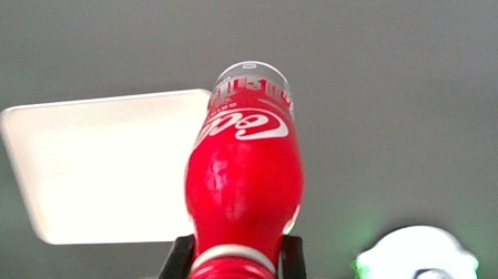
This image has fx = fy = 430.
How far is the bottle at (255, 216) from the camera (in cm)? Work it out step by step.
Actual size ≈ 3.5 cm
Endpoints: (191, 214), (294, 218)
Size in pixels = sqrt((294 - 191)^2 + (218 - 214)^2) = 103 px
Distance from the camera = focal length * actual size / size in pixels = 430 * 3.5 / 103 = 14.6 cm
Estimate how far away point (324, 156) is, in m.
0.671
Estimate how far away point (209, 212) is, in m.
0.136
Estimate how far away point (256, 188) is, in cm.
14.0
